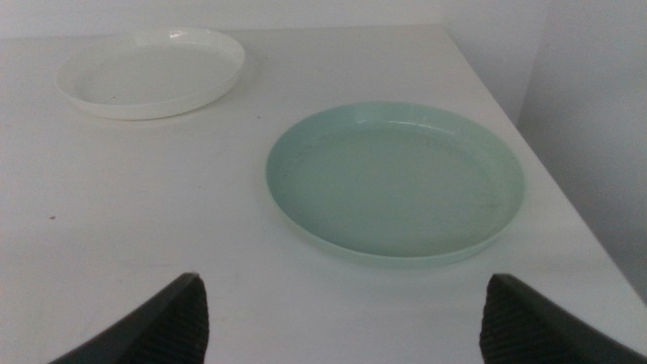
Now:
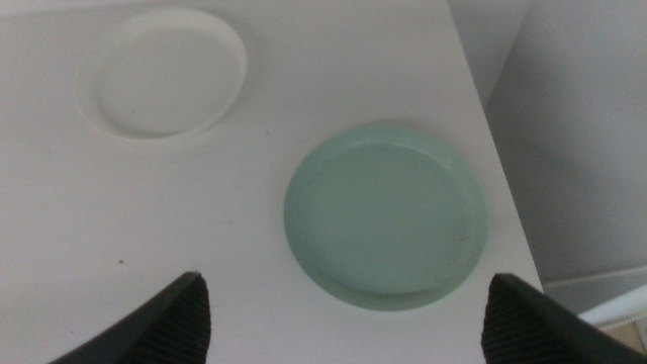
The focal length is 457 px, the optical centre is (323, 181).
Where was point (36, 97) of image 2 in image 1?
[18, 85]
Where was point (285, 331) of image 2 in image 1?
[254, 296]
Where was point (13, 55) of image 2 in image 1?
[9, 58]
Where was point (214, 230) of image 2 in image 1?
[180, 191]
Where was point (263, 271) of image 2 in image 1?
[234, 232]
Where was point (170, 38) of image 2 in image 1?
[171, 52]
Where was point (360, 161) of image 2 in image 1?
[362, 137]
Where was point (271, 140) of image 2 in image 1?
[262, 121]
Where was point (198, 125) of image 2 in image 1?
[183, 109]
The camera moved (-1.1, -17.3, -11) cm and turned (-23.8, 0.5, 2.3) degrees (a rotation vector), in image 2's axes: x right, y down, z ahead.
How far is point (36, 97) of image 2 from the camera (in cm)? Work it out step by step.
Same point in image 1: (18, 85)
Lens distortion: small
With the camera's turn undone = (18, 85) rotated by (23.8, -0.5, -2.3) degrees = (-58, -132)
Disparity in y = -132 - 97 = -229 px
Pixels from centre = -132 - 181 = -313 px
Depth = (focal length · move down - pixels from centre · move ahead) / disparity = (457 · (-17.3) - (-313) · (-11)) / (-229) = (-7906.1 - 3443) / (-229) = -11349.1 / (-229) = 49.6 cm
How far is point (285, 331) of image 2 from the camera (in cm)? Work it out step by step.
Same point in image 1: (254, 296)
Lens distortion: small
With the camera's turn undone = (254, 296) rotated by (23.8, -0.5, -2.3) degrees = (252, 106)
Disparity in y = 106 - 331 = -225 px
Pixels from centre = 106 - 181 = -75 px
Depth = (focal length · move down - pixels from centre · move ahead) / disparity = (457 · (-17.3) - (-75) · (-11)) / (-225) = (-7906.1 - 825) / (-225) = -8731.1 / (-225) = 38.8 cm
